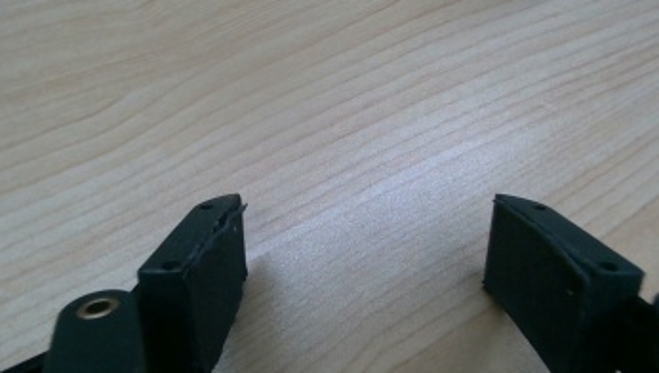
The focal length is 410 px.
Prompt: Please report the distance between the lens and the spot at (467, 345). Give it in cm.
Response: 9.7

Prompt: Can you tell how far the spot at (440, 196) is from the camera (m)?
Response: 0.119

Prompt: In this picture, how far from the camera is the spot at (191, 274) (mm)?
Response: 67

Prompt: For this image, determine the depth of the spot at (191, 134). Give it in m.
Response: 0.133

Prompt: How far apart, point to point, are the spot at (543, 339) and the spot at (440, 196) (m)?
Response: 0.054

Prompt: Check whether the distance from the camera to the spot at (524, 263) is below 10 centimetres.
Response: yes

